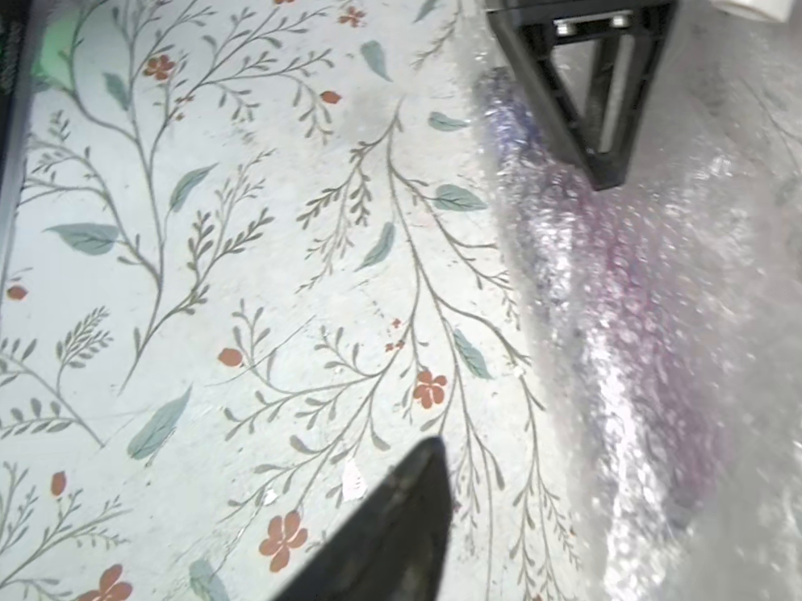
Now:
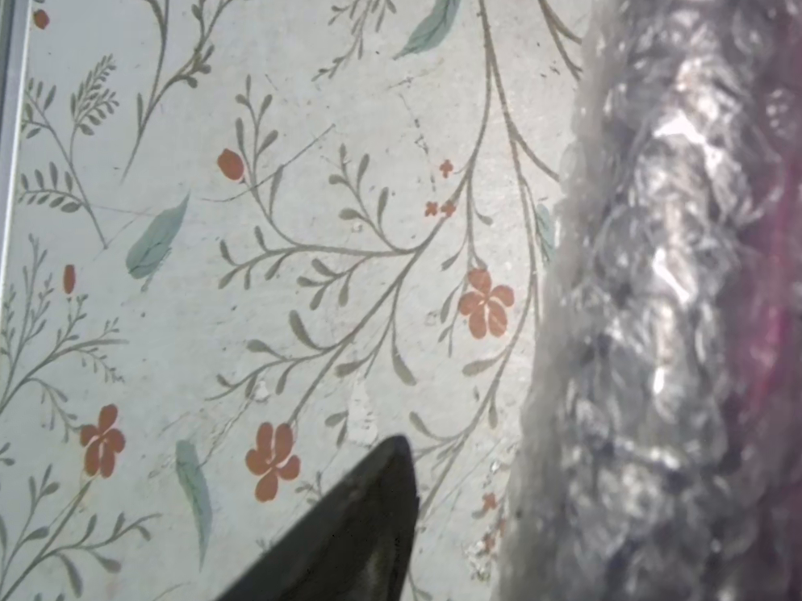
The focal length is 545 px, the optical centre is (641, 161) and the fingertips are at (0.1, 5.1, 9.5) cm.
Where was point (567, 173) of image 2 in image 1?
[471, 310]
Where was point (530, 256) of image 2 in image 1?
[453, 356]
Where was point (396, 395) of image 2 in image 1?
[377, 460]
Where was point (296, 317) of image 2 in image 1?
[295, 438]
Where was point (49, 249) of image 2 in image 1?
[31, 467]
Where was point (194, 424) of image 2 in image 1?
[207, 544]
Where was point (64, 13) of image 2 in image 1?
[45, 285]
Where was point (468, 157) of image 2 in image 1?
[409, 314]
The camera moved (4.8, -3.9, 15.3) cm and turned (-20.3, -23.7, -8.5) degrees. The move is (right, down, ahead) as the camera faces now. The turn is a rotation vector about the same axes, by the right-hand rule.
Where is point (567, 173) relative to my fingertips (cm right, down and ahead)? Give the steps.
Same point in image 1: (471, 310)
Lens distortion: small
With the camera's turn undone = (471, 310) rotated by (20.3, 23.7, 8.5) degrees = (700, 101)
Disparity in x = 700 - 567 = 133 px
Pixels from centre = 700 - 641 = 59 px
Depth = (focal length · move right - pixels from centre · move ahead) / disparity = (545 · 4.8 - 59 · 15.3) / 133 = (2616 - 902.7) / 133 = 1713.3 / 133 = 12.9 cm
Right of the camera = (x - centre x) · depth / focal length = (567 - 641) · 12.9 / 545 = -1.8 cm
Down from the camera = (y - centre y) · depth / focal length = (173 - 161) · 12.9 / 545 = 0.3 cm
Offset = (right, down, depth) - fingertips = (-1.8, 0.3, 12.9) - (0.1, 5.1, 9.5) = (-1.9, -4.8, 3.4) cm
Between the fingers? no
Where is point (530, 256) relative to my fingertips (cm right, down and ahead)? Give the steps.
Same point in image 1: (453, 356)
Lens distortion: small
With the camera's turn undone = (453, 356) rotated by (20.3, 23.7, 8.5) degrees = (680, 138)
Disparity in x = 680 - 530 = 150 px
Pixels from centre = 680 - 641 = 39 px
Depth = (focal length · move right - pixels from centre · move ahead) / disparity = (545 · 4.8 - 39 · 15.3) / 150 = (2616 - 596.7) / 150 = 2019.3 / 150 = 13.5 cm
Right of the camera ≈ -2.7 cm
Down from the camera ≈ 2.2 cm
Offset = (right, down, depth) - fingertips = (-2.7, 2.2, 13.5) - (0.1, 5.1, 9.5) = (-2.8, -2.9, 4.0) cm
Between the fingers? no
